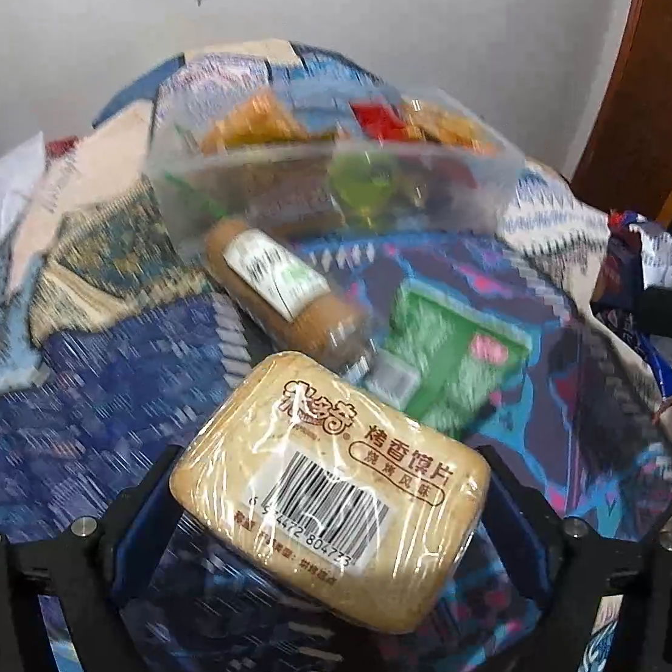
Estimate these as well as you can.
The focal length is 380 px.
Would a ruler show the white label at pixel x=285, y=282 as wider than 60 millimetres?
No.
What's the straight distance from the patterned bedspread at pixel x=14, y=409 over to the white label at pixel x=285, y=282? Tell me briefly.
Close to 178 millimetres.
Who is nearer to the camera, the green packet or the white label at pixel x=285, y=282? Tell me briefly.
The nearer one is the green packet.
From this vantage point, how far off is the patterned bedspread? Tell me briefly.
Looks like 159 millimetres.
